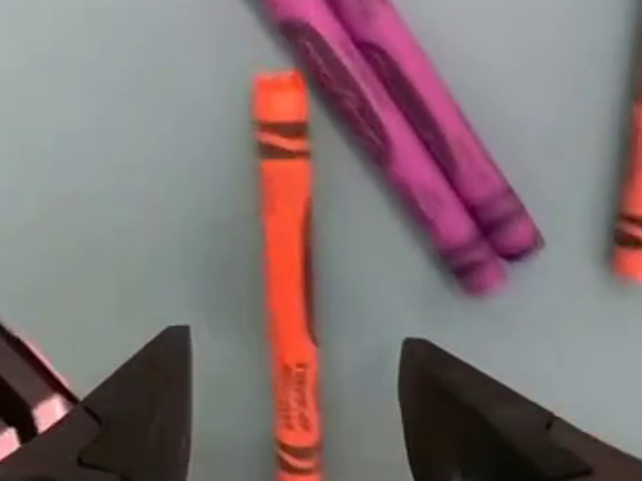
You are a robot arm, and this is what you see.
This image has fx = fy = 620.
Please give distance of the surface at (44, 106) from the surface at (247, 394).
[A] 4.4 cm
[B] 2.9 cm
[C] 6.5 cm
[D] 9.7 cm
[C] 6.5 cm
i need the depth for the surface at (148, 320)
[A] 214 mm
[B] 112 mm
[B] 112 mm
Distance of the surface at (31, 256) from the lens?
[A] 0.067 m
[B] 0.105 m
[B] 0.105 m
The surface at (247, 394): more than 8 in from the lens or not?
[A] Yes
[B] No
[B] No
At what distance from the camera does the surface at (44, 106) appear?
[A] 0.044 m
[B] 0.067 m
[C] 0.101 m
[C] 0.101 m
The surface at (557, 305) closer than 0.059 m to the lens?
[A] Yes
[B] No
[B] No
